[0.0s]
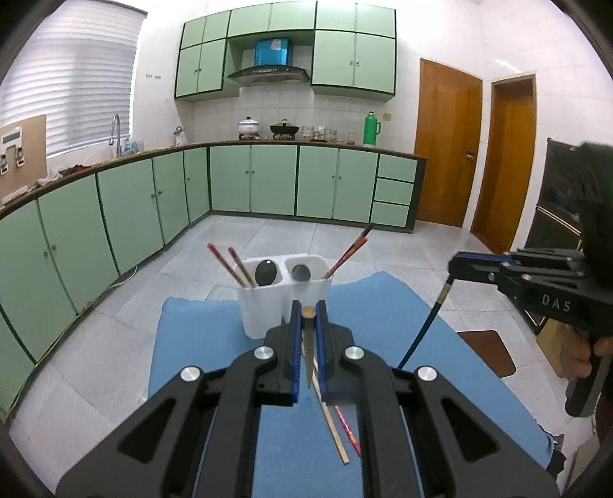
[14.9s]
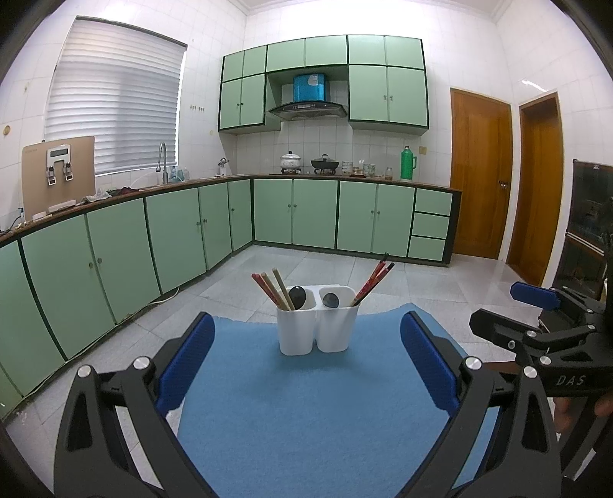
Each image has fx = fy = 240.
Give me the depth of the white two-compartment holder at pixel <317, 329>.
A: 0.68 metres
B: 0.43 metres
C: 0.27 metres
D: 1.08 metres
B

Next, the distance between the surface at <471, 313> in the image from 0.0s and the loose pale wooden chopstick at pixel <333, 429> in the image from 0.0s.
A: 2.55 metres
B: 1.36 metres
B

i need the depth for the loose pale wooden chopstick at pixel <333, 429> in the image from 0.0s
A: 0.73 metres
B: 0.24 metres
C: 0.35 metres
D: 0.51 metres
B

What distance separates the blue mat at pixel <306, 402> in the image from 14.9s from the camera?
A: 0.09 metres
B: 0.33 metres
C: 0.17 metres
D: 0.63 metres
B

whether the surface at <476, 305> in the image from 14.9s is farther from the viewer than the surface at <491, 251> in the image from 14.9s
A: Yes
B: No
B

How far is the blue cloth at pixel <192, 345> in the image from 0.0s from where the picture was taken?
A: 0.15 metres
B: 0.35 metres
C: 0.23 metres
B

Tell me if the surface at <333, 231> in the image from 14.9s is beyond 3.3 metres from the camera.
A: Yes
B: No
B

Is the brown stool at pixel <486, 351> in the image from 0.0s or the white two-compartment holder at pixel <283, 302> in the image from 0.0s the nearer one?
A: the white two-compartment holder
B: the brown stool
A

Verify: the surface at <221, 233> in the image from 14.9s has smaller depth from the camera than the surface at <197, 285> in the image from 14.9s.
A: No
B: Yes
A

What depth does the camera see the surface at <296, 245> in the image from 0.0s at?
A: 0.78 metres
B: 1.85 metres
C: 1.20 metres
B

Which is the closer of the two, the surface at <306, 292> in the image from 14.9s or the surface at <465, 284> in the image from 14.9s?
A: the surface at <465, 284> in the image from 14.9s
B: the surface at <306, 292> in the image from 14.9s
B

